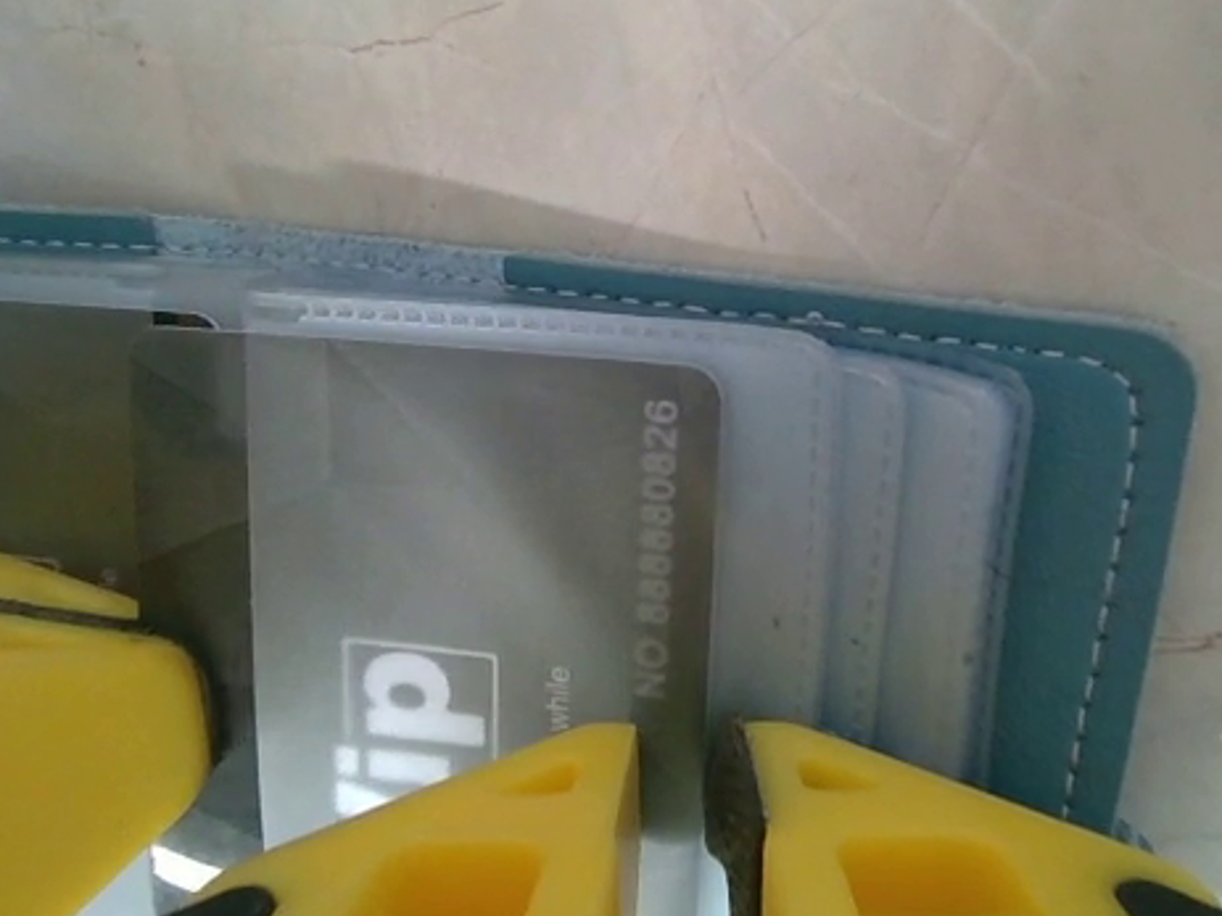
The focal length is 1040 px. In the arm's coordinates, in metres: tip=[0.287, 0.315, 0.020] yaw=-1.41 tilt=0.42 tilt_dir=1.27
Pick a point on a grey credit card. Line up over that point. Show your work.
Grey credit card: pixel (484, 526)
Spot straight below the gripper: (690, 774)
Gap right in the picture ≈ -0.017 m
Gap up in the picture ≈ 0.023 m
Picture right, in the arm's axes = (cos(yaw), sin(yaw)) = (cos(-1.41), sin(-1.41)) = (0.160, -0.987)
Picture up, in the arm's axes = (-sin(yaw), cos(yaw)) = (0.987, 0.160)
Move = gap right * picture right + gap up * picture up = -0.017 * (0.160, -0.987) + 0.023 * (0.987, 0.160) = (0.020, 0.020) m
Target = tip + move = (0.287, 0.315) + (0.020, 0.020) = (0.307, 0.335) m
Length of the move = sqrt(0.020^2 + 0.020^2) = 0.028 m
Lined up before the move (within 0.02 m)? 0.028 >= 0.02, so no
